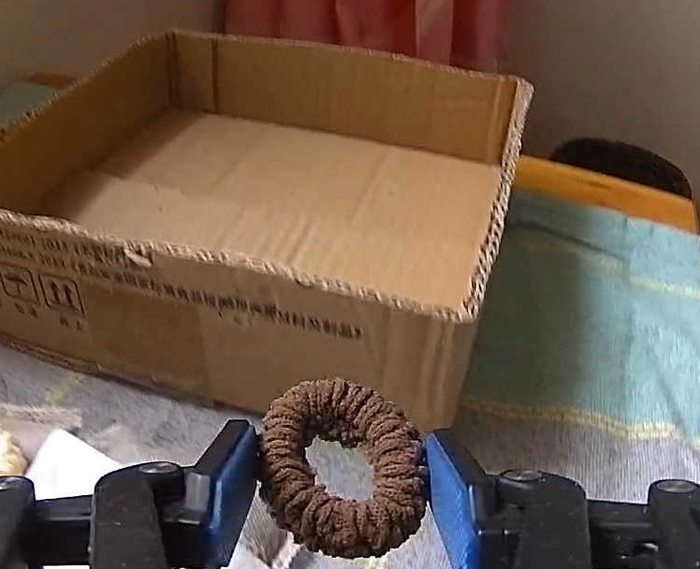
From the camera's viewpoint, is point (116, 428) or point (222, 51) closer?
point (116, 428)

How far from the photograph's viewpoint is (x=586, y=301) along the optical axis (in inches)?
14.05

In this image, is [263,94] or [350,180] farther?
[263,94]

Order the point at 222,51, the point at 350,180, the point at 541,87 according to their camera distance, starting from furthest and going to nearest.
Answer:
the point at 541,87 → the point at 222,51 → the point at 350,180

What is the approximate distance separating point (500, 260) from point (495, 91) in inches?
4.51

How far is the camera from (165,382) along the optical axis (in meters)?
0.28

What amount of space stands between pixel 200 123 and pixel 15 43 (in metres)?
0.23

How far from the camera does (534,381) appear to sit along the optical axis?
31.1 cm

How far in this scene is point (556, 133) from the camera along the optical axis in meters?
1.24

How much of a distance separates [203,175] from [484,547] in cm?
34.9

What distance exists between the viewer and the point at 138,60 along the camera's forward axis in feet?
1.40

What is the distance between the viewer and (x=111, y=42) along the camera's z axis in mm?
674

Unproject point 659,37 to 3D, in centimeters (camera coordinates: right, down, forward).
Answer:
(54.0, -42.9, 107.9)

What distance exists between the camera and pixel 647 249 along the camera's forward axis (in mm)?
405

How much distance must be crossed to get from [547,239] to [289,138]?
18.0cm

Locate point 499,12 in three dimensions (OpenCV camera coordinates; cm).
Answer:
(22.1, -40.2, 96.2)

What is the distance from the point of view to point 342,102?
1.484 feet

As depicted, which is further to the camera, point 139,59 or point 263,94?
point 263,94

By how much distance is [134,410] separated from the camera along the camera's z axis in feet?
0.93

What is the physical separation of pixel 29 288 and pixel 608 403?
0.26 meters

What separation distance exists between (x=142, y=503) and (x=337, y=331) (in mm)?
156

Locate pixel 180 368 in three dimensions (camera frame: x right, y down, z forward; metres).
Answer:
(-0.069, 0.034, 0.276)

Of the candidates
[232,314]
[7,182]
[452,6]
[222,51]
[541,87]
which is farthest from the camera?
[541,87]
